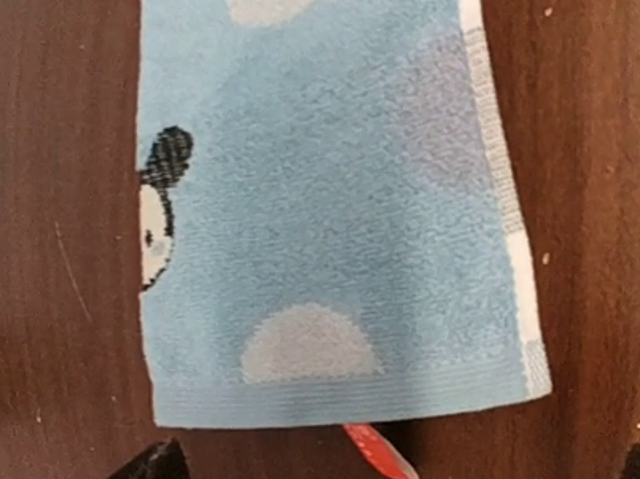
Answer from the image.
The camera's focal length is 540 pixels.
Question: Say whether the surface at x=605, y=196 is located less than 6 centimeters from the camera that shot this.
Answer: no

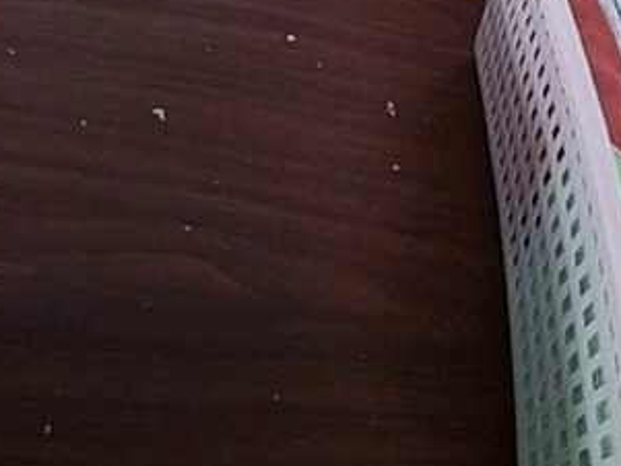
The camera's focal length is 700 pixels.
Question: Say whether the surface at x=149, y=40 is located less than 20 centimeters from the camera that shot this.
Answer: no

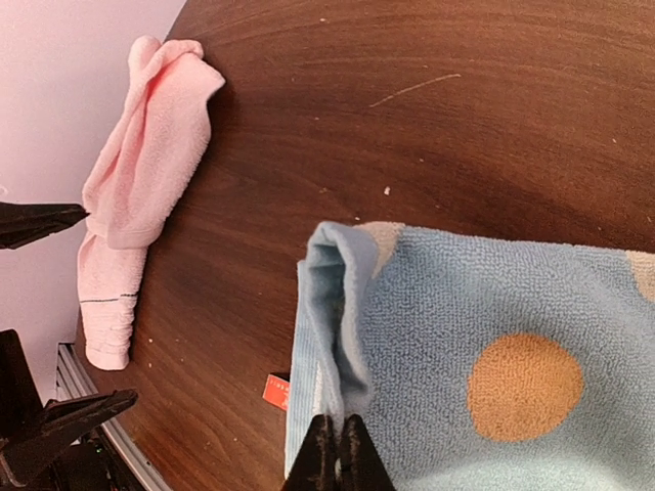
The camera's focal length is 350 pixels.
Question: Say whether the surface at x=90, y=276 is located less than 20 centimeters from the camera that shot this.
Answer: no

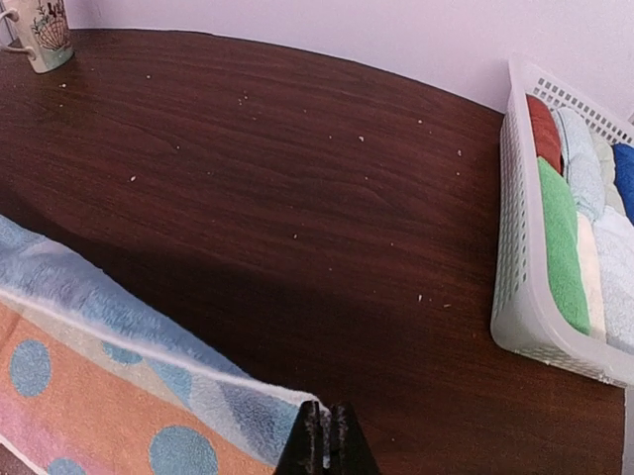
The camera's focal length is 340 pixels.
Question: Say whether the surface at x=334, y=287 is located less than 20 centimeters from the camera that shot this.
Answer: no

